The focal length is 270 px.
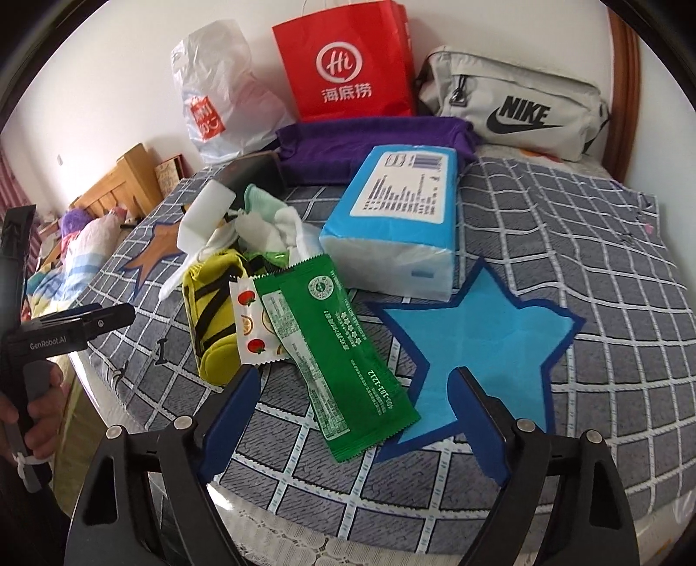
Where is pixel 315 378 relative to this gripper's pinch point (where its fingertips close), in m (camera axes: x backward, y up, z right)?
(-0.017, -0.010, -0.023)

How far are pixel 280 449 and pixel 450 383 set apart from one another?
11.0 centimetres

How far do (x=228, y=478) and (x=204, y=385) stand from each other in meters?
0.077

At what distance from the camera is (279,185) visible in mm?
330

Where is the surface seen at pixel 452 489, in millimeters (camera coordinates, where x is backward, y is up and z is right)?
(-110, -104, 53)

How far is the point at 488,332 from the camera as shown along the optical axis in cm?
16.6

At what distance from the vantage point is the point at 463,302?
186 mm

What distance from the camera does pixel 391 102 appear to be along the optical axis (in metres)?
0.387

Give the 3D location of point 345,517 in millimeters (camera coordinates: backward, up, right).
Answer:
(-110, -121, -5)

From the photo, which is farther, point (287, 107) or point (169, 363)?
point (287, 107)

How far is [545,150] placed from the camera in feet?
1.082

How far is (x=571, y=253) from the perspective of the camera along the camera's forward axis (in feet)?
0.615

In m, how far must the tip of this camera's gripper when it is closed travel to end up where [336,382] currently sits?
0.024

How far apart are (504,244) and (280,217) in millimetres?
205

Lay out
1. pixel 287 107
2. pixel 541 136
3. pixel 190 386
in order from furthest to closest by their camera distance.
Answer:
1. pixel 287 107
2. pixel 541 136
3. pixel 190 386

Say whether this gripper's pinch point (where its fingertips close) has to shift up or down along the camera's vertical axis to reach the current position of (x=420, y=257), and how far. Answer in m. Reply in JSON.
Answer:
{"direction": "up", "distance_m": 0.061}

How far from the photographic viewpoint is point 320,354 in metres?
0.152

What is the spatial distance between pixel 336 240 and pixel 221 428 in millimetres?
134

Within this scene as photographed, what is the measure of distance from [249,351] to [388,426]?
92 mm

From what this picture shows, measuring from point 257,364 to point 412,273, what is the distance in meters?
0.114

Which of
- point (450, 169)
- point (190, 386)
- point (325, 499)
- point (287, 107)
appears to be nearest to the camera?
point (325, 499)

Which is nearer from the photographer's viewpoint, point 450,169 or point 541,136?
point 450,169

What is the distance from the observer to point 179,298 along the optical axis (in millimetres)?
242

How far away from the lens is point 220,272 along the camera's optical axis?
0.640 ft

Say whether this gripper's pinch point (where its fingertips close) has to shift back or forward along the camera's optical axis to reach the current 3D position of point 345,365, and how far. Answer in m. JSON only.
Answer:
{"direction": "forward", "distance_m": 0.022}

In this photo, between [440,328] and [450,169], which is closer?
[440,328]

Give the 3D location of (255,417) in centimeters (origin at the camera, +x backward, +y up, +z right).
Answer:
(-15.9, -8.2, -6.7)
